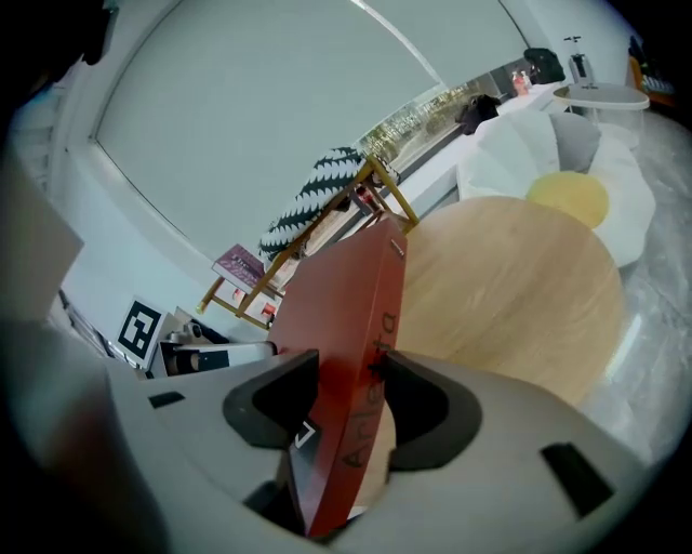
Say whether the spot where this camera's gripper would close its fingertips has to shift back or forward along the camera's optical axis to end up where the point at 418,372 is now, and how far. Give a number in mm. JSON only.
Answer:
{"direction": "back", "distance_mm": 37}

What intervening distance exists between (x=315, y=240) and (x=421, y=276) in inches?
36.08

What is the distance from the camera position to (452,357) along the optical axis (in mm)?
204

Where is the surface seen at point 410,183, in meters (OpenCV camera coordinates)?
(0.342, -0.501, 0.850)

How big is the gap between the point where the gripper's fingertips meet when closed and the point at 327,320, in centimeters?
2.4

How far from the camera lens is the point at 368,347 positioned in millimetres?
100

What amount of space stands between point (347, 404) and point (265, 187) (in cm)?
94.1

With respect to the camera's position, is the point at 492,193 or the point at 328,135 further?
the point at 328,135

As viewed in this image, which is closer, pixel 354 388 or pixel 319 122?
pixel 354 388

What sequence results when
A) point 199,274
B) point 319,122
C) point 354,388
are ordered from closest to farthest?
point 354,388 → point 319,122 → point 199,274

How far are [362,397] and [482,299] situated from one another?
0.814 ft

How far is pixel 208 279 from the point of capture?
0.79 metres

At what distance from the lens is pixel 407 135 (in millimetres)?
870

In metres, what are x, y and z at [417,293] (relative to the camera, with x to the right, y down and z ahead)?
(0.140, 0.050, 0.326)

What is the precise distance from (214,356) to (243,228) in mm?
916

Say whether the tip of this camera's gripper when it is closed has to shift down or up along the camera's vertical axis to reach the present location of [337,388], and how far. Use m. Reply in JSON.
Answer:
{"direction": "down", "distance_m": 0.026}

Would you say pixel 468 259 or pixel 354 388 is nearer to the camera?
pixel 354 388

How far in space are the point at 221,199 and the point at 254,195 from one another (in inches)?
8.02

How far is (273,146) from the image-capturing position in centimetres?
64.2

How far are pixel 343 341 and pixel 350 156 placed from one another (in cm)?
41.4

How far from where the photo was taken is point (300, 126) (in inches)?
24.25

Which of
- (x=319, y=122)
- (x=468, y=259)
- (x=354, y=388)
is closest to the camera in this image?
(x=354, y=388)

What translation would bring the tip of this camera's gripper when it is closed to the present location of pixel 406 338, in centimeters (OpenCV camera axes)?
(10.9, 7.3, 17.5)

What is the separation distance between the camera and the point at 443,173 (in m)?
0.66

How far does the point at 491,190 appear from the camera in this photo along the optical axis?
465 mm

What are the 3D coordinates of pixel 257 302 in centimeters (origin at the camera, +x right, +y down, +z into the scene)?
(-57.0, 19.8, 91.0)

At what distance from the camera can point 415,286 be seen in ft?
1.12
